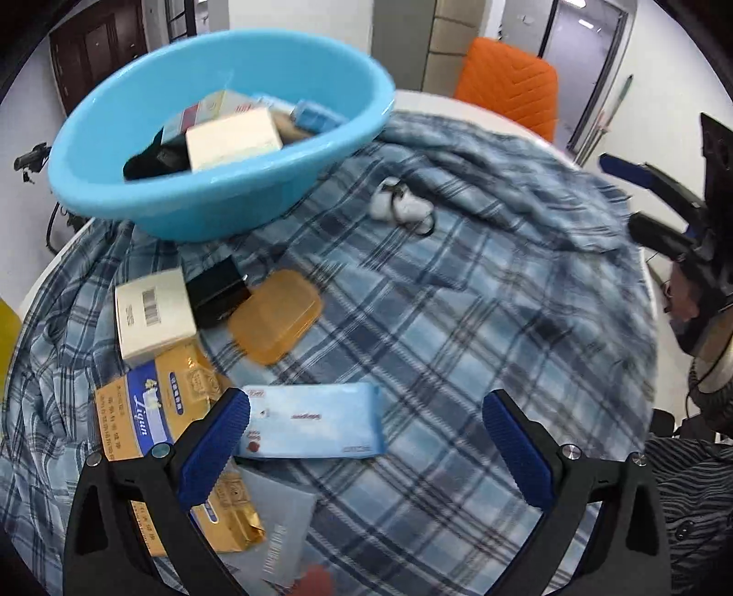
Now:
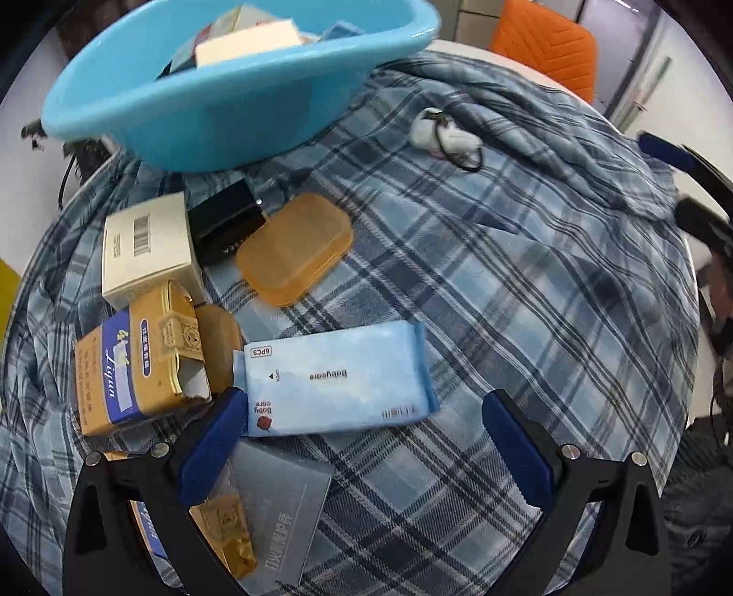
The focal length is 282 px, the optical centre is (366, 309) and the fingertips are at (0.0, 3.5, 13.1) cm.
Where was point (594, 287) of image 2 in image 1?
[535, 328]
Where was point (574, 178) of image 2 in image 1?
[521, 228]
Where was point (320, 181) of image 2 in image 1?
[293, 257]
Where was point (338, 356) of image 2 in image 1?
[313, 403]
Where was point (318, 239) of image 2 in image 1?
[294, 309]
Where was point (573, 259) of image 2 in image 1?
[514, 308]
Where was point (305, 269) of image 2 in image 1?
[285, 334]
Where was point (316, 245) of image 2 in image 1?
[293, 314]
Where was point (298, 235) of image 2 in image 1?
[277, 305]
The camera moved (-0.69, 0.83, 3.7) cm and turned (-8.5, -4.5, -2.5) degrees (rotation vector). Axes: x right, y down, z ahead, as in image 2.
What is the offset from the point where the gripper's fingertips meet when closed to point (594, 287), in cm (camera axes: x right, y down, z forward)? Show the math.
Same point in image 1: (535, 328)
Lens distortion: too large to triangulate
Depth by eye ≈ 13.9 cm
Right of the camera ≈ 14.9 cm
Down from the camera ≈ -1.5 cm
From the fingertips = (right, down, depth) - fingertips = (14.9, -1.5, 13.9) - (0.0, 3.5, 13.1) = (14.9, -5.0, 0.8) cm
Is that point where the fingertips would close? no
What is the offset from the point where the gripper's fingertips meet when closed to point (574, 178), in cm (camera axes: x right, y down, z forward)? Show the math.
Same point in image 1: (521, 228)
Lens distortion: too large to triangulate
Depth by eye ≈ 18.0 cm
Right of the camera ≈ 18.5 cm
Down from the camera ≈ -11.7 cm
From the fingertips = (right, down, depth) - fingertips = (18.5, -11.7, 18.0) - (0.0, 3.5, 13.1) = (18.5, -15.2, 4.9) cm
Is that point where the fingertips would close? no
